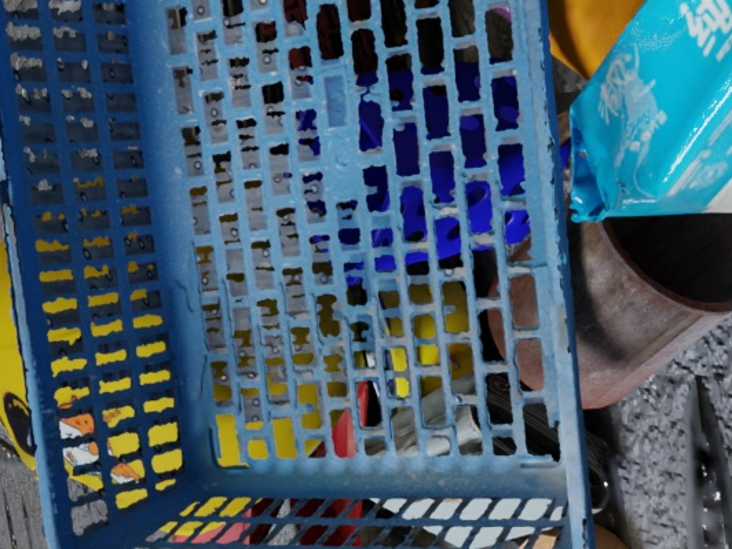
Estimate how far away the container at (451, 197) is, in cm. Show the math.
Opposite edges: (455, 63), (453, 268)
Real span ≈ 10.7 cm
Apparent span = √((455 − 453)² + (268 − 63)²) = 205 px
Focal length ≈ 1260 px
Depth = focal length × real span ÷ apparent span = 1260 × 10.7 ÷ 205 = 65.8 cm
